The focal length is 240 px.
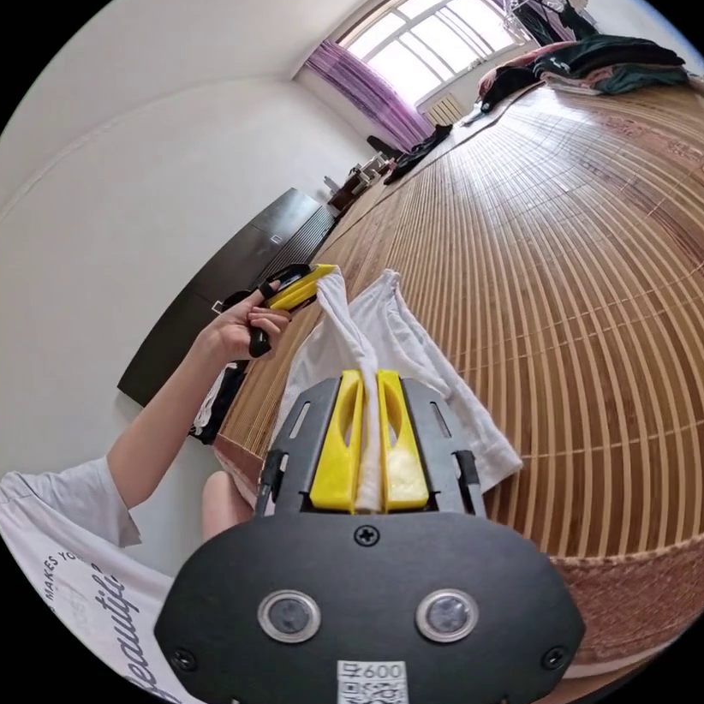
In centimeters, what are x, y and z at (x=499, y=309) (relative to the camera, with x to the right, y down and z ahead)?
(16.6, -4.7, 23.7)

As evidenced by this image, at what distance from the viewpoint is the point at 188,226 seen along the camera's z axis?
1.675 meters

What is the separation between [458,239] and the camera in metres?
0.379

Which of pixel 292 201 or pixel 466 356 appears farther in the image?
pixel 292 201

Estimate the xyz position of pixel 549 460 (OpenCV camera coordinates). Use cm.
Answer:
(14.0, 8.0, 12.7)

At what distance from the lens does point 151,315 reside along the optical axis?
1.421m

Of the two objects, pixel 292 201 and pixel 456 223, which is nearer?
pixel 456 223

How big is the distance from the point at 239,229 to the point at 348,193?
1.415 metres

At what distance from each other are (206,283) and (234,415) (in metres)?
1.269

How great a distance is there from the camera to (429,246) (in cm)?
45.6

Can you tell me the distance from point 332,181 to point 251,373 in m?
2.800

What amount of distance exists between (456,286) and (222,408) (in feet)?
3.751

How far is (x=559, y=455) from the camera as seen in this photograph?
12.4cm

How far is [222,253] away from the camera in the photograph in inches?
70.59

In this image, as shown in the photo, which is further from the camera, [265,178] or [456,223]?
[265,178]

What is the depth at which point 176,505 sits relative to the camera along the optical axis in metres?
1.277

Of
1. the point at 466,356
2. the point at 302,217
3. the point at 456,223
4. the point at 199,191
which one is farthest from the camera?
the point at 302,217

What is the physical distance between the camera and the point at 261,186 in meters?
2.185

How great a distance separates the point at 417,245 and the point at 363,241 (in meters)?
0.419

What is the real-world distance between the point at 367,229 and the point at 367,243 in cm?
18.0

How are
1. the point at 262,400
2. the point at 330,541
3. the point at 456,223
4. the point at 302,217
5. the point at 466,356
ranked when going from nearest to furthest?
1. the point at 330,541
2. the point at 466,356
3. the point at 456,223
4. the point at 262,400
5. the point at 302,217

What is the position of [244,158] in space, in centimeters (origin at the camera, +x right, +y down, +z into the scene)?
(-128.3, -221.0, 208.9)

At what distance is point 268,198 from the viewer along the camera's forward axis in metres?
2.216
